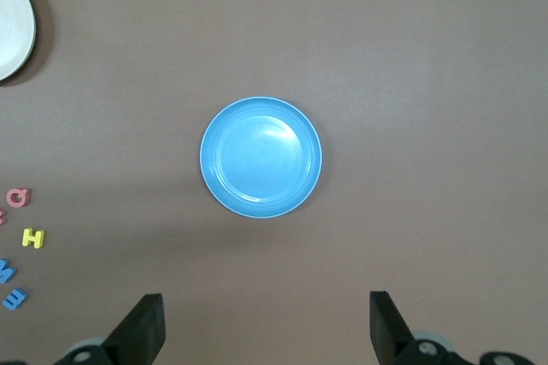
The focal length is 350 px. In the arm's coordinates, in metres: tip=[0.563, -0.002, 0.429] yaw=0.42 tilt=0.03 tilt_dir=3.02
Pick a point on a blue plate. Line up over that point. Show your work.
Blue plate: at (259, 152)
Spot straight below the gripper: (289, 179)
Gap right in the picture ≈ -0.048 m
Gap up in the picture ≈ 0.047 m
Picture right, in the arm's axes = (cos(yaw), sin(yaw)) = (cos(0.42), sin(0.42)) = (0.913, 0.408)
Picture up, in the arm's axes = (-sin(yaw), cos(yaw)) = (-0.408, 0.913)
Move = gap right × picture right + gap up × picture up = -0.048 × (0.913, 0.408) + 0.047 × (-0.408, 0.913) = (-0.063, 0.023) m
Target = tip + move = (0.563, -0.002) + (-0.063, 0.023) = (0.500, 0.021) m
Length of the move = √((-0.063)² + 0.023²) = 0.067 m
Lined up before the move (within 0.02 m)? 0.067 ≥ 0.02, so no
